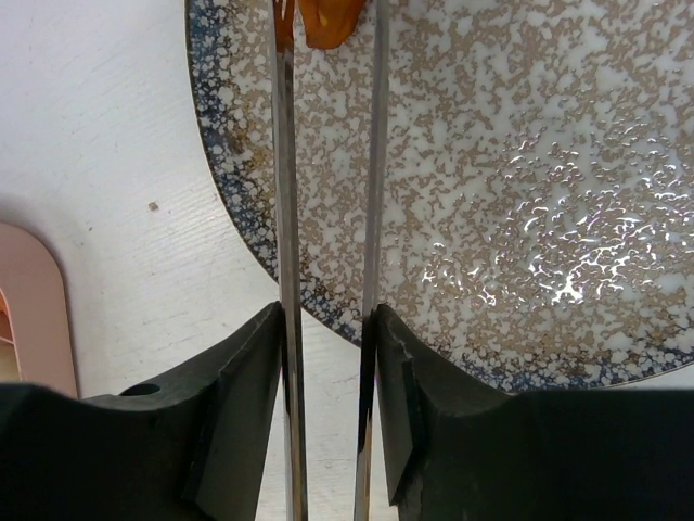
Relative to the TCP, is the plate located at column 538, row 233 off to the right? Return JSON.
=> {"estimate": true}
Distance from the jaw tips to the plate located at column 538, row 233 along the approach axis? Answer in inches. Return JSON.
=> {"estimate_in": 1.7}
